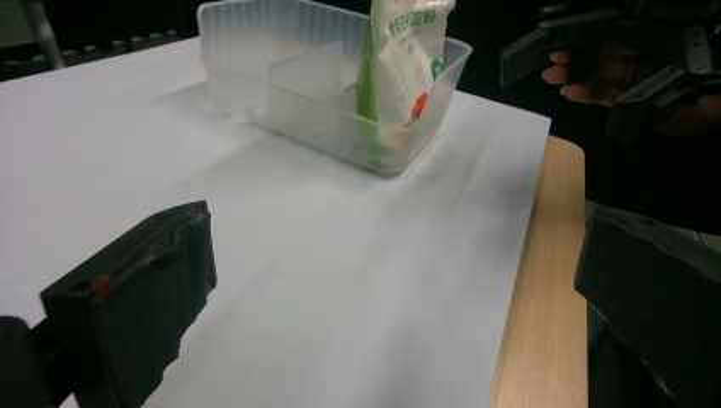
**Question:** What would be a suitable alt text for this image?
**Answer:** A gripper's view of a white table with a packet standing in a translucent plastic container.

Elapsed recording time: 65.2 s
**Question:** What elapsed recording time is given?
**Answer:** 65.2 seconds

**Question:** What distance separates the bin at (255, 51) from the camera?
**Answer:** Its depth is about 0.413 metres.

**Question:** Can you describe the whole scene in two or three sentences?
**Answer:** A white tabletop with a light wood strip along its right side holds a clear plastic container with a white and green packet standing in it. Dark gripper jaws frame the view at the lower left and right. In the dark background at the upper right, some fingers are visible next to black mechanical parts.

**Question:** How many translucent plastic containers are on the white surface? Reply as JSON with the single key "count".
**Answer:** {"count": 1}

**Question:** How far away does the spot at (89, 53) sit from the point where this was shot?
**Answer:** Estimated at 1.936 metres.

